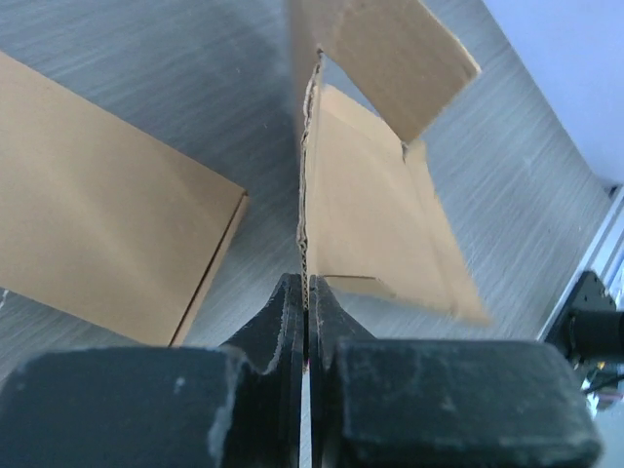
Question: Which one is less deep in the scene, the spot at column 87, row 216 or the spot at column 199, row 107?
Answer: spot at column 87, row 216

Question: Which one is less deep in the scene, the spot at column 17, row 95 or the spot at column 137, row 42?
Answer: spot at column 17, row 95

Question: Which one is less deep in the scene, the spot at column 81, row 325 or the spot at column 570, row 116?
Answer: spot at column 81, row 325

